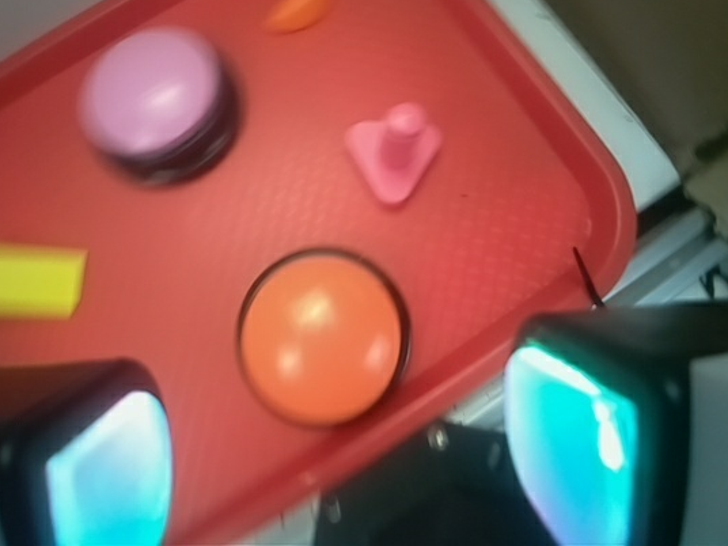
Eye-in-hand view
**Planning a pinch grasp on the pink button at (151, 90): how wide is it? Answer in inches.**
3.2 inches.

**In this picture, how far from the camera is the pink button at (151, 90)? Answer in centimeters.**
23.1 centimeters.

